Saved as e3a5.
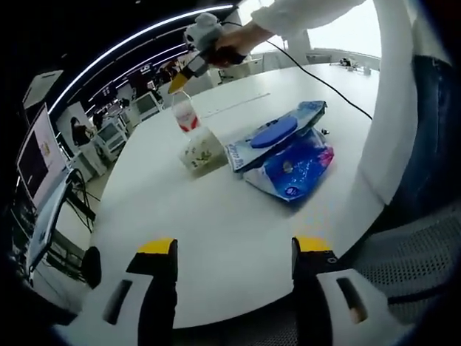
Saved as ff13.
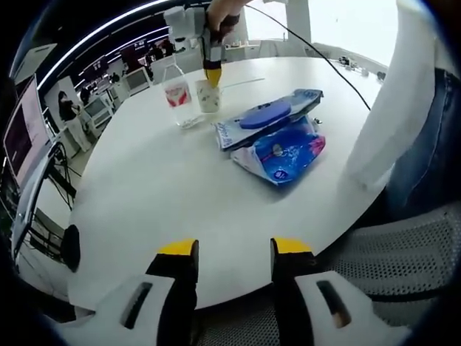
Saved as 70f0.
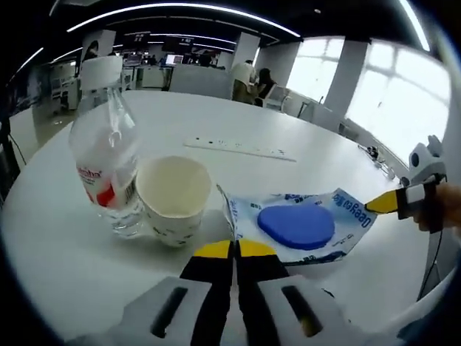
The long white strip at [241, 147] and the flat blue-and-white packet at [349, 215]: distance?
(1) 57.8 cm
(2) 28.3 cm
(2)
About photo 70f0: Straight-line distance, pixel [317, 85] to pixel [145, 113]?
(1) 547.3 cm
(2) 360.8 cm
(2)
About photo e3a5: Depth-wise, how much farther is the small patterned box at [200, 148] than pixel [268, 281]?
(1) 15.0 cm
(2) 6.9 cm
(1)
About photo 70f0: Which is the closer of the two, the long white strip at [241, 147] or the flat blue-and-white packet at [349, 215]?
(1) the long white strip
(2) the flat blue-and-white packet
(2)
